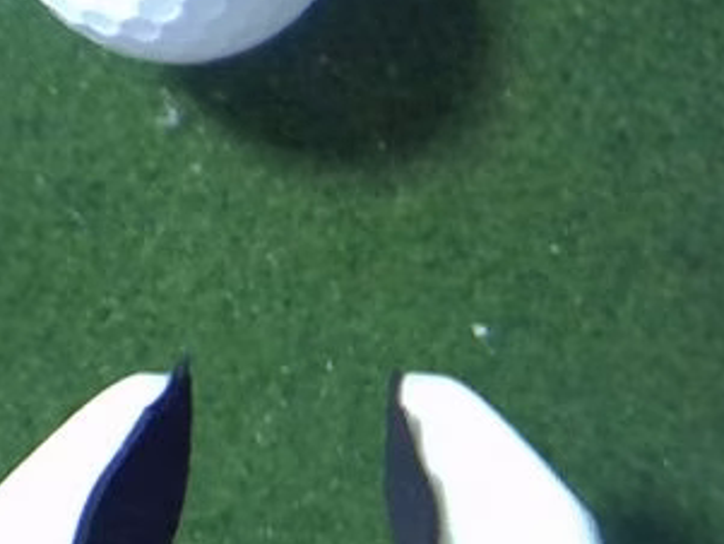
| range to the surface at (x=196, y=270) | 144 mm |
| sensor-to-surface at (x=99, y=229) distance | 140 mm |
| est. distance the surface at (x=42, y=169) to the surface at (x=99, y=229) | 14 mm |
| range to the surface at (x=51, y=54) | 135 mm |
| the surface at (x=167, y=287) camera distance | 143 mm |
